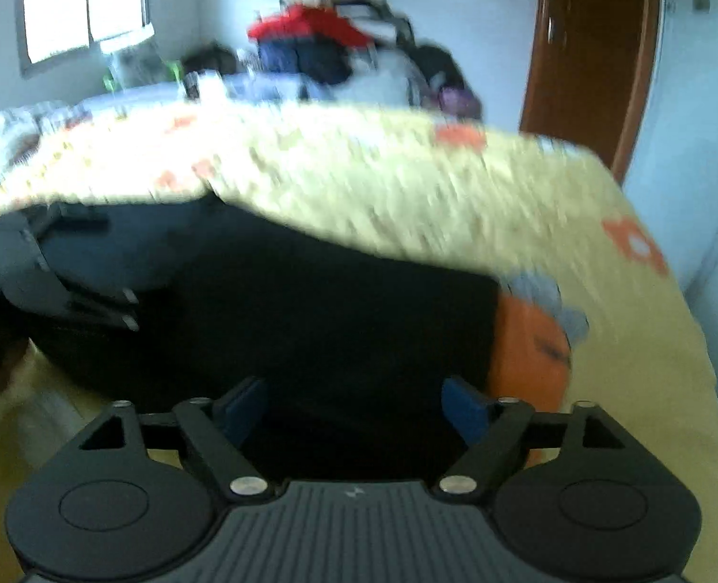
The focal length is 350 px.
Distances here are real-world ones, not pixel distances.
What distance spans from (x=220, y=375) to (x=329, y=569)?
0.172m

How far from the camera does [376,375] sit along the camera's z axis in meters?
0.196

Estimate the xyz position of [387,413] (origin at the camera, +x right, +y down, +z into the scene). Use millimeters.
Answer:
(15, 62, 175)

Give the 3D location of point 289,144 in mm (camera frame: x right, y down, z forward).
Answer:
(-106, -225, 504)

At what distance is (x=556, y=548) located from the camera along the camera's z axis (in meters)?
0.036

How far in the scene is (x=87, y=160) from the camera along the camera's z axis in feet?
1.740

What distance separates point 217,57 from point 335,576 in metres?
3.172

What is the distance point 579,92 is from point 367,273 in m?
2.381

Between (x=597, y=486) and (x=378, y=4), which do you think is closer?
(x=597, y=486)

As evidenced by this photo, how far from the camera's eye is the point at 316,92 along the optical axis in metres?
0.995

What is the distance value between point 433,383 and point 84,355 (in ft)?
0.780

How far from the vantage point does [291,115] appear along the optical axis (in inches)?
25.60

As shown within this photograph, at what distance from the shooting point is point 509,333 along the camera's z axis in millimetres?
224

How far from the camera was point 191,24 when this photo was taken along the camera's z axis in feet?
6.934

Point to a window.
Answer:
[83, 17]

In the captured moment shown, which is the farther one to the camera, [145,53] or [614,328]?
[145,53]

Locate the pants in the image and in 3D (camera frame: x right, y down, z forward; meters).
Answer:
(310,312), at (-0.032, 0.014, 0.234)

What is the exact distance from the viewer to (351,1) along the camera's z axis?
159.9cm

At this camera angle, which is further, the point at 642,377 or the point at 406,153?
the point at 406,153
